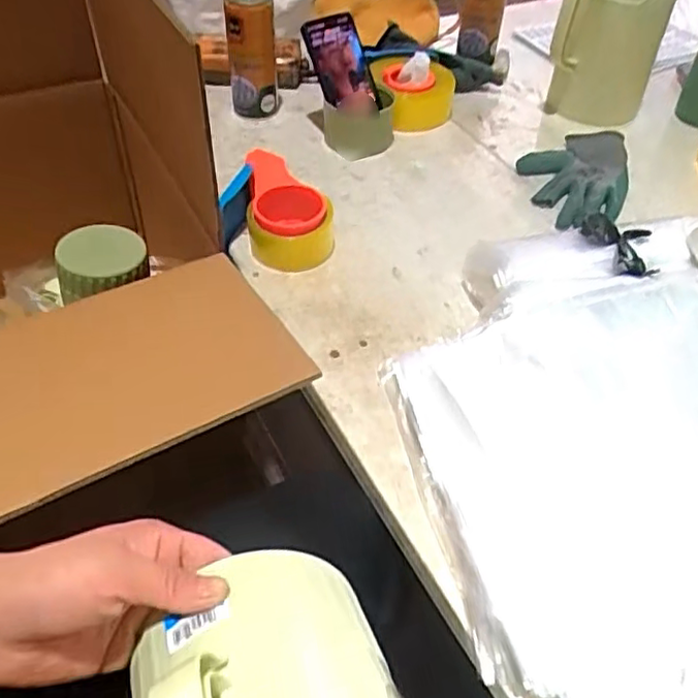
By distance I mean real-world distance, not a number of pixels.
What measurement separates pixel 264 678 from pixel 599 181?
2.389 ft

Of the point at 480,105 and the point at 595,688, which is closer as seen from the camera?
the point at 595,688

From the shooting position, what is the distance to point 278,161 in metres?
0.76

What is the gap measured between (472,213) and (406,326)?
22.6 cm

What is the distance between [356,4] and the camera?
1.03 metres

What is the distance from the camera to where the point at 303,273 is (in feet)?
2.36

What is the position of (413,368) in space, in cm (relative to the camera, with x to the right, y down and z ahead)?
(5.7, 1.7, 58.8)

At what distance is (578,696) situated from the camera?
16.73 inches

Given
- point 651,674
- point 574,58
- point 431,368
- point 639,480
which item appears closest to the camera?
point 651,674

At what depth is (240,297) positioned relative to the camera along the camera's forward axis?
1.975 ft

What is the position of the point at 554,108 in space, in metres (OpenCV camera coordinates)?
(0.303, -0.353, 0.974)

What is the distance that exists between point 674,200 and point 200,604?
2.705 feet

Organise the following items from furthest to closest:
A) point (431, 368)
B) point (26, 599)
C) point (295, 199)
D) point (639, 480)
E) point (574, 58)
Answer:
point (574, 58) > point (295, 199) > point (431, 368) > point (639, 480) > point (26, 599)

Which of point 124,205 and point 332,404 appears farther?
point 124,205

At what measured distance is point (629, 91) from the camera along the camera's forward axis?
0.94 metres

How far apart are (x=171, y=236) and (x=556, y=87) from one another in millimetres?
695

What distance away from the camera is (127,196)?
3.761 ft

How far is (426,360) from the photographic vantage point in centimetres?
59.3

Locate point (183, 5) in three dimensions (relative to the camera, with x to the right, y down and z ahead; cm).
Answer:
(-24.7, -51.1, 98.7)

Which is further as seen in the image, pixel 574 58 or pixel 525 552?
pixel 574 58

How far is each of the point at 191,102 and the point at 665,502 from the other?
73.8cm

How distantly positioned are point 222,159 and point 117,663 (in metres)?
0.71

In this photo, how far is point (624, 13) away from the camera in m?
0.86
